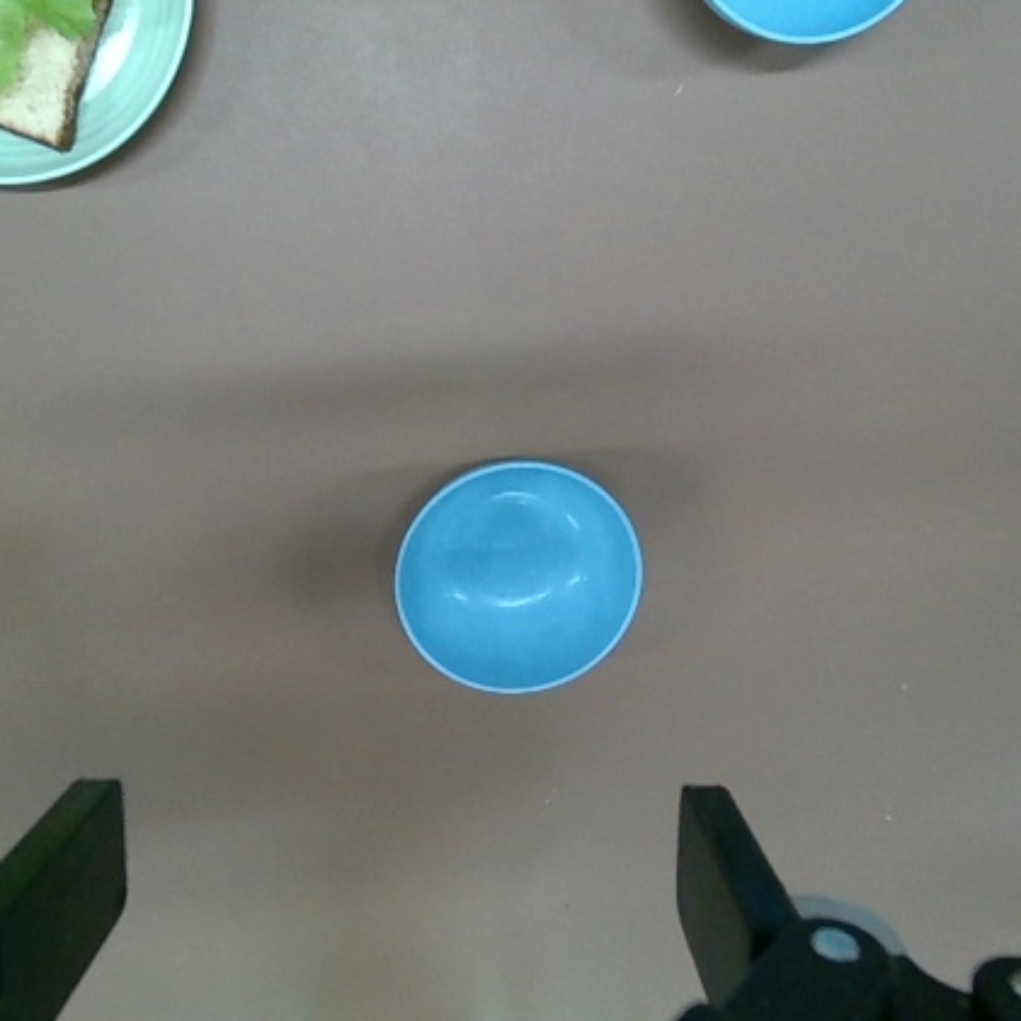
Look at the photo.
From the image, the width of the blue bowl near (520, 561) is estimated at 13.6cm.
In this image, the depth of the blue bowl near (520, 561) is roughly 55.5cm.
